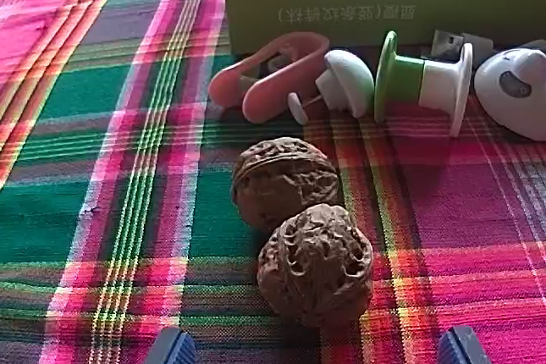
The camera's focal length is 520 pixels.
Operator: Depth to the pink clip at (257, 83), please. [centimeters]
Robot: Its depth is about 17.9 centimeters.
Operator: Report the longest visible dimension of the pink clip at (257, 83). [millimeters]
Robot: Roughly 46 millimeters.
